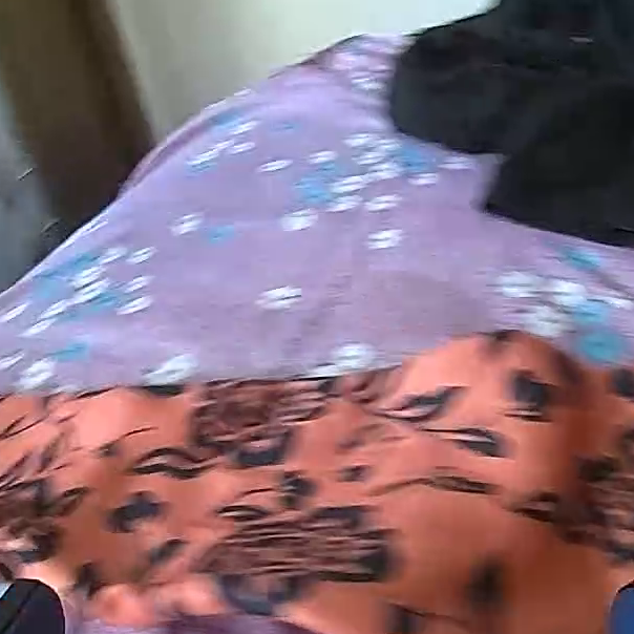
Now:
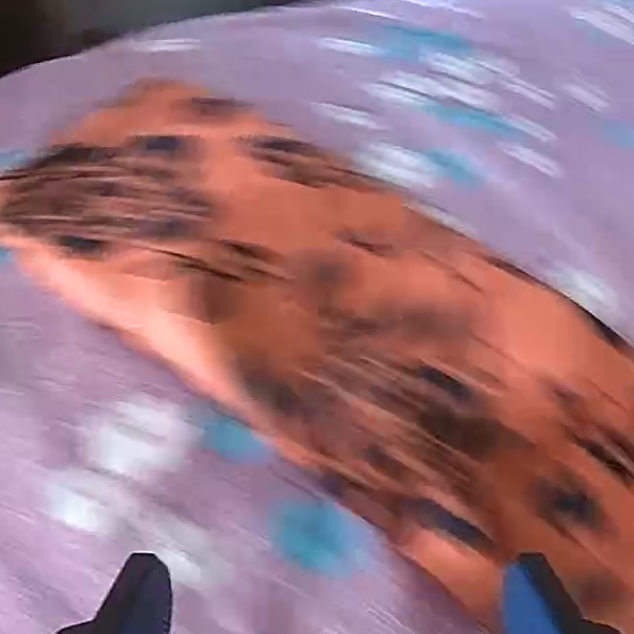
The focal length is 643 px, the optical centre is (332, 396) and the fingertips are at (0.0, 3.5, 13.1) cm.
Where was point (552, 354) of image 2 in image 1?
[111, 427]
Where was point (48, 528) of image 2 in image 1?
out of view
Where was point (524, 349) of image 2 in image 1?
[91, 436]
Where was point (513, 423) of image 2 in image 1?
[82, 484]
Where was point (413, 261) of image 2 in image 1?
[26, 429]
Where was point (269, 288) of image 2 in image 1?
out of view
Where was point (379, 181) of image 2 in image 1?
[14, 393]
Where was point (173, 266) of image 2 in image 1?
out of view
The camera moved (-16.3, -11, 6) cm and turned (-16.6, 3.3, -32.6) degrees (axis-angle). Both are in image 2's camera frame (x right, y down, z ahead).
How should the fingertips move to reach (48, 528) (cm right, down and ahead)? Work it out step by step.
In image 1: out of view, so can't triangulate
Depth ≈ 14.8 cm
Right of the camera ≈ -7.1 cm
Down from the camera ≈ 3.3 cm
From the fingertips = (right, down, depth) − fingertips = (-7.1, 3.3, 14.8) − (0.0, 3.5, 13.1) = (-7.1, -0.2, 1.7) cm
Would the fingertips close on that exact spot? no
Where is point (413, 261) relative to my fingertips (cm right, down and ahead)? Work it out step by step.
In image 1: (26, 429)
Lens distortion: too large to triangulate
Depth ≈ 21.5 cm
Right of the camera = (x − centre x) × depth ÷ focal length = (413 − 332) × 21.5 ÷ 643 = 2.7 cm
Down from the camera = (y − centre y) × depth ÷ focal length = (261 − 396) × 21.5 ÷ 643 = -4.5 cm
From the fingertips = (right, down, depth) − fingertips = (2.7, -4.5, 21.5) − (0.0, 3.5, 13.1) = (2.7, -8.0, 8.4) cm
Would the fingertips close on that exact spot? no
